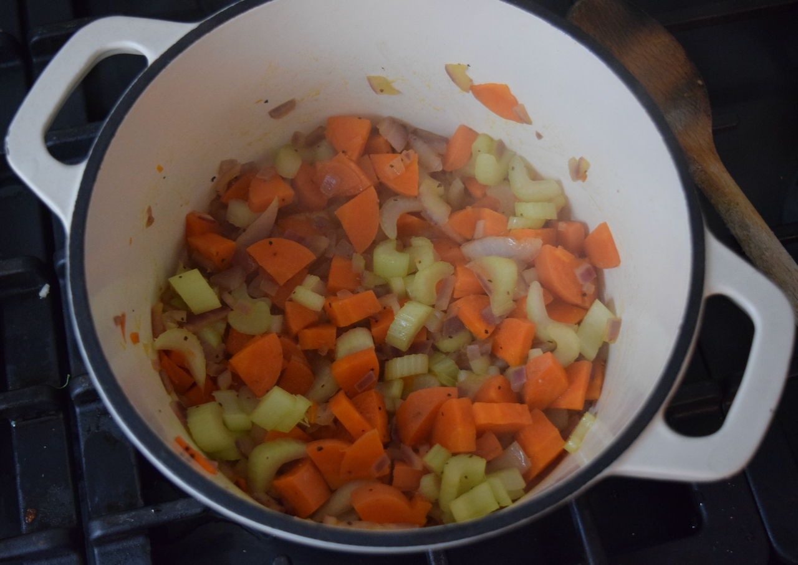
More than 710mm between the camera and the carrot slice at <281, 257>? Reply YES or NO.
NO
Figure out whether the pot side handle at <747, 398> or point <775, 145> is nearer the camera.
the pot side handle at <747, 398>
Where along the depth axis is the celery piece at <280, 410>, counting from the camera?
309mm
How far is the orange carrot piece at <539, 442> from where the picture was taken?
311mm
